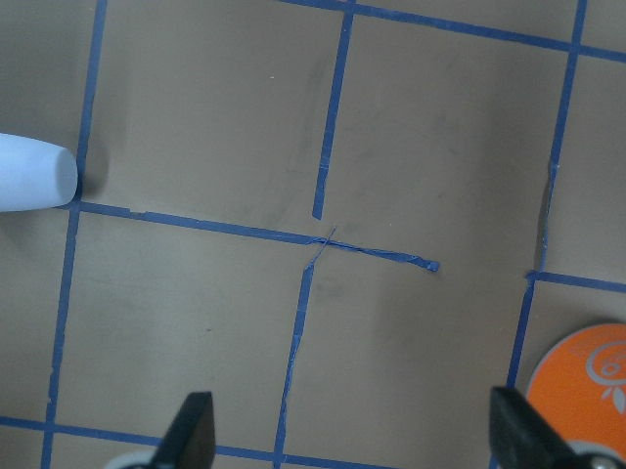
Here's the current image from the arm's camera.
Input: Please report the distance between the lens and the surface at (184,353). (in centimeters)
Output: It's about 47.6 cm away.
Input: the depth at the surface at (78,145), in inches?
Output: Depth: 17.9 in.
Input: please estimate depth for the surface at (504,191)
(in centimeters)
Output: Roughly 47.4 cm from the viewpoint.
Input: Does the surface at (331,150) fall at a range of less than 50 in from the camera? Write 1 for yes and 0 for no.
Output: 1
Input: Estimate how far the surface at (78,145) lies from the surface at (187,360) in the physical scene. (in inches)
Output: Close to 9.7 in.
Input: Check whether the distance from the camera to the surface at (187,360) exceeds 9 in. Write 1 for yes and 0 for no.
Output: 1
